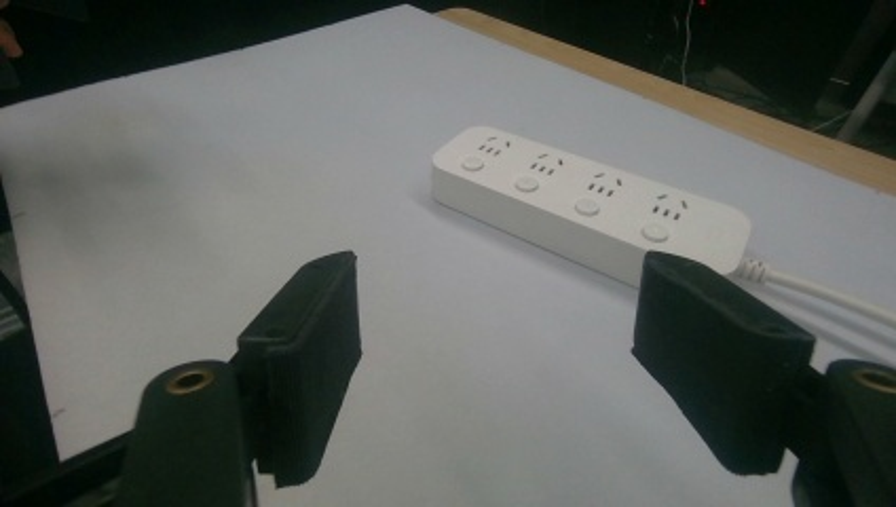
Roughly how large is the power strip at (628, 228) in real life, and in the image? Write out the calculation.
True size ≈ 19.1 cm
Edges: (433, 163), (736, 264)
Size in the image = sqrt((736 - 433)^2 + (264 - 163)^2) = 319 px
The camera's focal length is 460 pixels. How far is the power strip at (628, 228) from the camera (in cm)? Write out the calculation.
Distance = focal length * true size / size in the image = 460 * 19.1 / 319 = 27.5 cm
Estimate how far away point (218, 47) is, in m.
0.570
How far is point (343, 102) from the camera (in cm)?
44.8
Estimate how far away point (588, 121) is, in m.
0.417
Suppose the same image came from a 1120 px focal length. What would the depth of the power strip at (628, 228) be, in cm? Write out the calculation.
Distance = focal length * true size / size in the image = 1120 * 19.1 / 319 = 67.1 cm
